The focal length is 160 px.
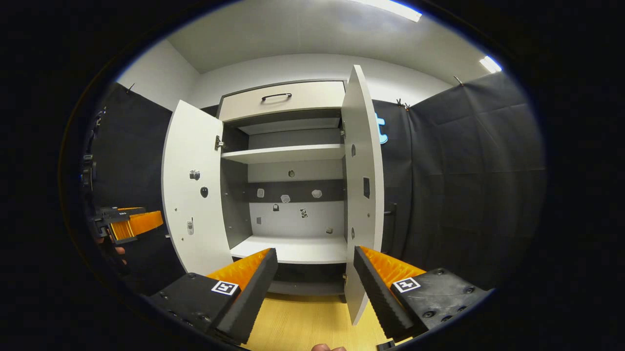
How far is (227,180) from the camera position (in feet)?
1.802

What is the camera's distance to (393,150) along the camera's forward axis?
0.962 meters

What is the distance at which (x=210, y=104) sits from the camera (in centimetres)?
88.6

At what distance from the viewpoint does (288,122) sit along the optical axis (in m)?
0.592

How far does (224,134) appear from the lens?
0.500 m

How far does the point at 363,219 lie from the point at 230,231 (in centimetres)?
52.3

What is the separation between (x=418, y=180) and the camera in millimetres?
916

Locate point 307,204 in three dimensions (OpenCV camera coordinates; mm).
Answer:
(-28, 143, 754)

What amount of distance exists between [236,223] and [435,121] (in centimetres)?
137.1

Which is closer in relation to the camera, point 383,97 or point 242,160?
point 242,160

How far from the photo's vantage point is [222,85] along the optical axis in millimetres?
907

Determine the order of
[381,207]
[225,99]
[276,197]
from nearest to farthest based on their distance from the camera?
[381,207]
[225,99]
[276,197]

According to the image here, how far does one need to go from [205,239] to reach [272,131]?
0.601 m

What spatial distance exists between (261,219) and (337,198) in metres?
0.403

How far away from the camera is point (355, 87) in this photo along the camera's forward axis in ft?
0.861

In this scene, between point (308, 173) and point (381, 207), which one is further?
point (308, 173)

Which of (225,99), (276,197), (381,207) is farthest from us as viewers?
(276,197)

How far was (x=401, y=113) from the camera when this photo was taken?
1005 mm

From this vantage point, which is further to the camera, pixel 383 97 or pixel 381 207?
pixel 383 97

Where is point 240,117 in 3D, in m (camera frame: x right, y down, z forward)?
(-0.252, -0.245, 0.461)

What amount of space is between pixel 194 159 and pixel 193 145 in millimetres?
49

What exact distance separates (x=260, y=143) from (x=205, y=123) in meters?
0.355

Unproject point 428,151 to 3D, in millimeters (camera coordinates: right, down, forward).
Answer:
(792, -215, 846)
